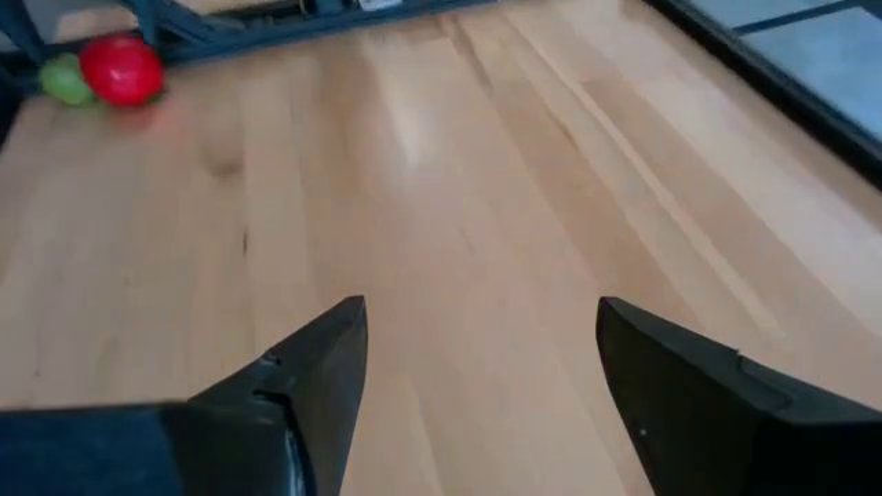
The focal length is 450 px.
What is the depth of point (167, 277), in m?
0.335
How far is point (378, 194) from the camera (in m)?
0.373
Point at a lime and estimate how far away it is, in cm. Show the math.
Position in the image: (62, 79)
Opposite edges: (45, 92), (82, 76)
Apparent size = √((82 − 45)² + (92 − 76)²) = 40 px
Real size ≈ 3.9 cm
Depth = focal length × real size ÷ apparent size = 450 × 3.9 ÷ 40 = 43.9 cm
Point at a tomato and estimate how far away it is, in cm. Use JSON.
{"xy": [123, 69], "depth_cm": 44.7}
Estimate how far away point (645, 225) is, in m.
0.338
